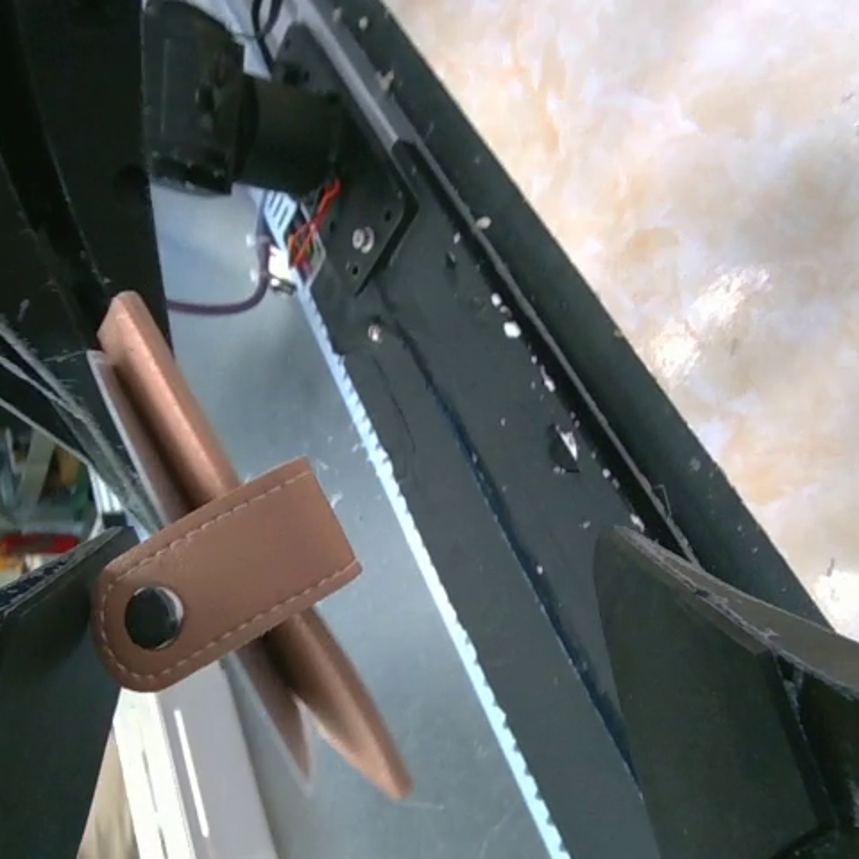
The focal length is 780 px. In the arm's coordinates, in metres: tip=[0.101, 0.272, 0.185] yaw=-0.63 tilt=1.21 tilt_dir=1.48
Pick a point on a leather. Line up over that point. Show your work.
Leather: pixel (247, 559)
Going straight down, the gripper lands at: (799, 518)
Gap right in the picture ≈ 0.016 m (as if seen from straight overhead; perspective puts the point's pixel left of the landing spot)
Gap up in the picture ≈ -0.001 m
Picture right, in the arm's axes = (cos(yaw), sin(yaw)) = (cos(-0.63), sin(-0.63)) = (0.808, -0.589)
Picture up, in the arm's axes = (-sin(yaw), cos(yaw)) = (0.589, 0.808)
Move = gap right * picture right + gap up * picture up = 0.016 * (0.808, -0.589) + (-0.001) * (0.589, 0.808) = (0.012, -0.010) m
Goal = tip + move = (0.101, 0.272) + (0.012, -0.010) = (0.113, 0.262) m
Length of the move = sqrt(0.012^2 + (-0.010)^2) = 0.016 m
Lined up before moving (within 0.02 m)? 0.016 < 0.02, so yes
